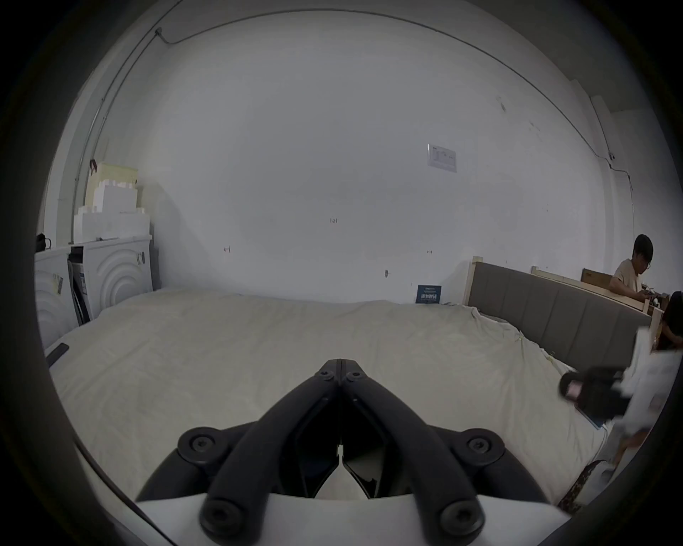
point column 469, row 325 distance to camera: 0.82 m.
camera-to-point column 206, row 394 distance: 0.34 m.
point column 436, row 322 depth value: 0.88 m.
est. distance point column 199, row 334 to point column 206, row 394: 0.31 m.
estimated depth of point column 395, row 231: 1.15 m.
lens-to-point column 199, row 334 distance: 0.58 m.
